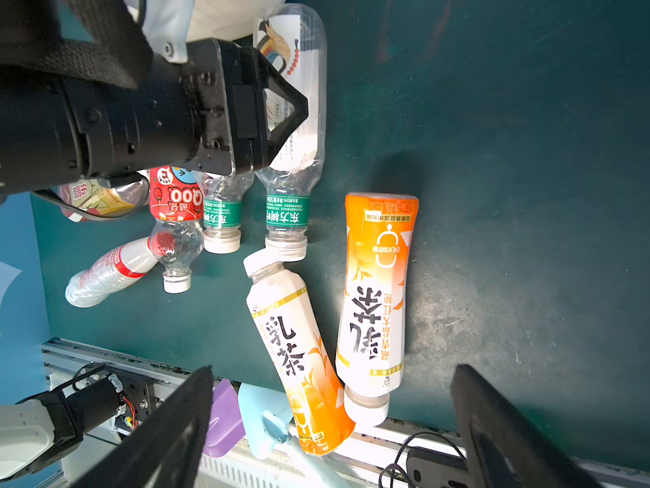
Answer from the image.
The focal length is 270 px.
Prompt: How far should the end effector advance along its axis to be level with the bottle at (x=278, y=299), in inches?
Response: Approximately 5.6 inches.

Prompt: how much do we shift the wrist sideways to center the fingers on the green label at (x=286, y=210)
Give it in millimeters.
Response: My estimate is 37 millimeters left.

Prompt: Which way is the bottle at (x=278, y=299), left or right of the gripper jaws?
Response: Confirmed: left.

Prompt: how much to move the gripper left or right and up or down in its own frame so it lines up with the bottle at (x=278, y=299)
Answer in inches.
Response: Move 1.7 inches left and 3.4 inches down.

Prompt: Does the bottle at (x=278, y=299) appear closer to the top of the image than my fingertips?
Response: Yes.

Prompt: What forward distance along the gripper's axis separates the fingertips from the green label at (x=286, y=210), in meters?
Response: Close to 0.180 meters.

